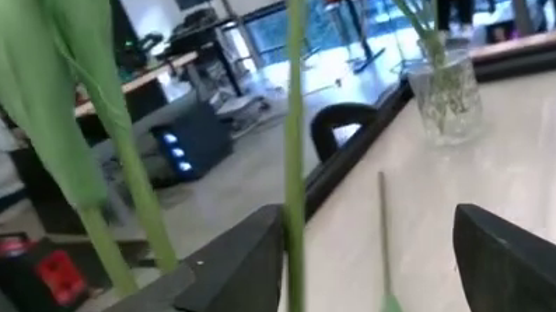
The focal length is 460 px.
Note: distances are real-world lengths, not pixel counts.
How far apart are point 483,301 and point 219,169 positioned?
3552 mm

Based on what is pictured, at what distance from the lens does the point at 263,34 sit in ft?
17.53

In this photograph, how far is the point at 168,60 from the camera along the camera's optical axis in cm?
382.6

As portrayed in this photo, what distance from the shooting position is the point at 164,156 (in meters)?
3.63

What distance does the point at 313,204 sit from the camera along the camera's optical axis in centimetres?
44.4

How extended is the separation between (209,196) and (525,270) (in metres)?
3.16

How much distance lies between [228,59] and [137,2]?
104.1 cm

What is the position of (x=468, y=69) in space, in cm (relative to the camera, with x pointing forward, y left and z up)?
(42.8, -18.8, 8.6)

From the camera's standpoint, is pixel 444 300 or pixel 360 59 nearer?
pixel 444 300

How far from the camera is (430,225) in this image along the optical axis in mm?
341

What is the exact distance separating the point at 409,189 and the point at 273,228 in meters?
0.34

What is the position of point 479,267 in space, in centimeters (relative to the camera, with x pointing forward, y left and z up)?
(8.7, -4.0, -2.2)

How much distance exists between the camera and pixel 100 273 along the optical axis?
2.71 m

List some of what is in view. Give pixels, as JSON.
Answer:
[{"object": "clear vase", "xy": [447, 101]}]

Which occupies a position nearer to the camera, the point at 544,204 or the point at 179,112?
the point at 544,204

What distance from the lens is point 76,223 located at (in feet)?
11.63

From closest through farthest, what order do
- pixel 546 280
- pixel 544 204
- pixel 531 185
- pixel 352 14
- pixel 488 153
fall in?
pixel 546 280 < pixel 544 204 < pixel 531 185 < pixel 488 153 < pixel 352 14

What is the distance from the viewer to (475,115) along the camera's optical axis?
17.12 inches
